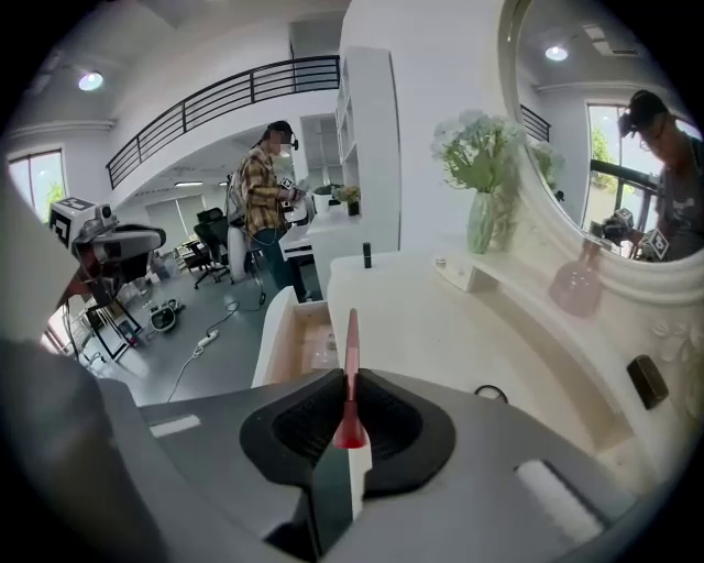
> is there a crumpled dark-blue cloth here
No.
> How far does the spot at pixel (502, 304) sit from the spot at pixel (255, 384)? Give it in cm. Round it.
51
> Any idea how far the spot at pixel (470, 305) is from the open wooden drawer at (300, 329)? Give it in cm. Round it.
44
